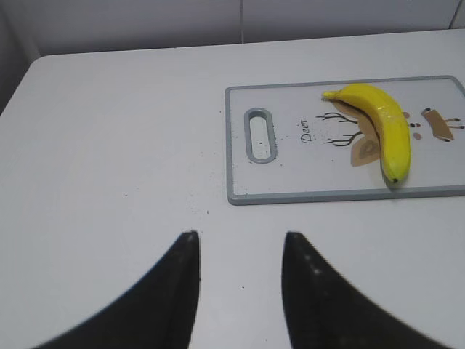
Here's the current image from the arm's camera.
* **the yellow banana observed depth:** 45.8 cm
